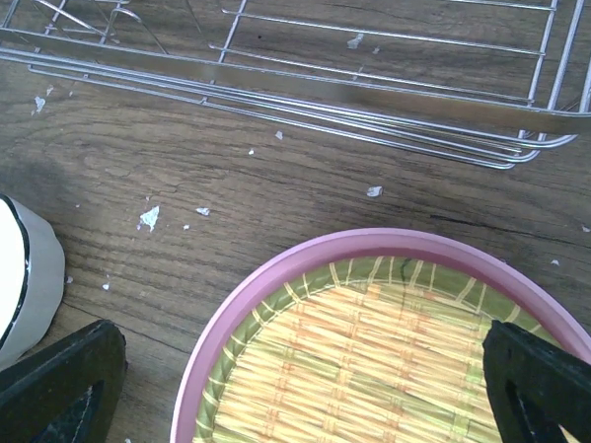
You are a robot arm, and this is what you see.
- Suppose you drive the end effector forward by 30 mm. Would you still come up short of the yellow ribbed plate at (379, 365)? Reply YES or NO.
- YES
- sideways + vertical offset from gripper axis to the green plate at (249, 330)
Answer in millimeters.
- 27 mm left and 66 mm down
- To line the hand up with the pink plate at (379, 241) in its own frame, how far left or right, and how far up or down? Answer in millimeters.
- 37 mm right and 24 mm down
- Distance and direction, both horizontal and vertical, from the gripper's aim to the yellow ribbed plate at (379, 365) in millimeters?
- 37 mm right and 76 mm down
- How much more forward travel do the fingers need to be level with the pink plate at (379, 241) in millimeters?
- 93 mm
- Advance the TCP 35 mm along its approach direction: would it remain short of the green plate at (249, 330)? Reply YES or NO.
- YES
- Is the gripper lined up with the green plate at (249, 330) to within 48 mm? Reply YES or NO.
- NO
